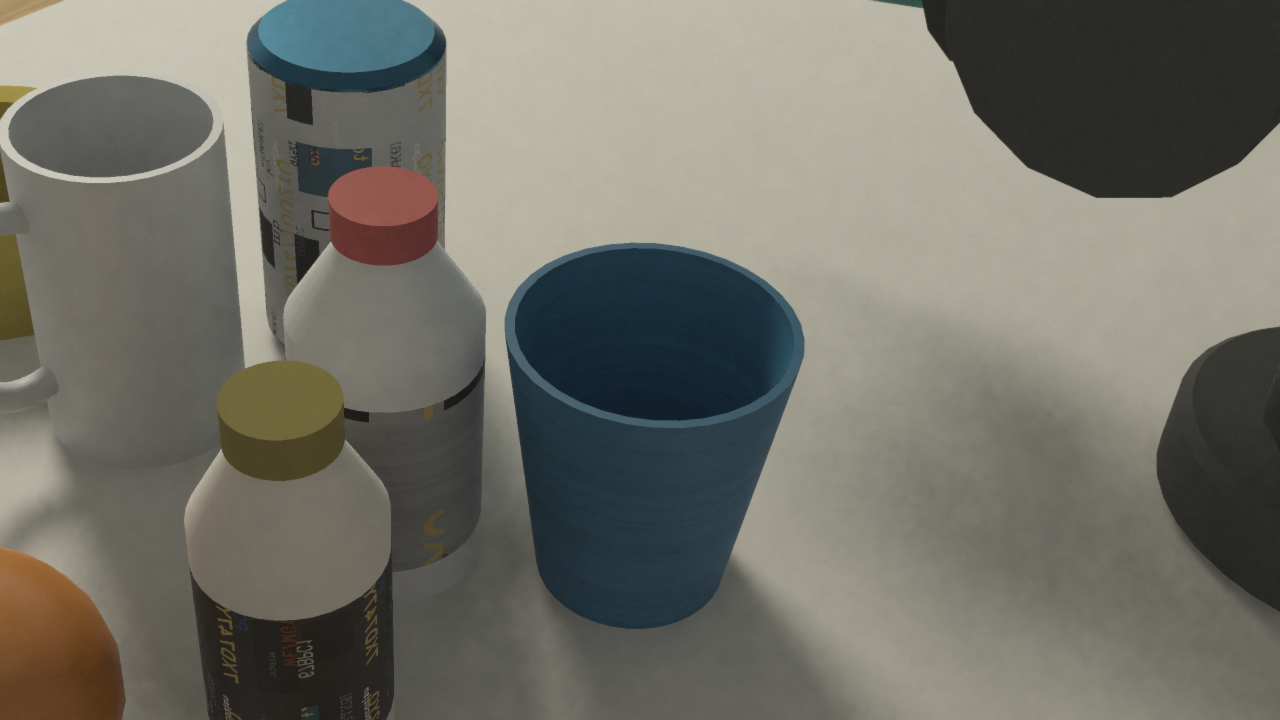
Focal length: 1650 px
Can you tell how far the bottle at [402, 366] is from the camera, in centimetres? The distance between the lens and the bottle at [402, 366] is 45.7 cm.
Camera-to-cup at [635, 481] range, in centimetres? In this image, the depth of the cup at [635, 481] is roughly 46.2 cm.
What depth does the camera see the spot at [29, 138] at, in centimetres? Measured from the camera, the spot at [29, 138] is 52.0 cm away.
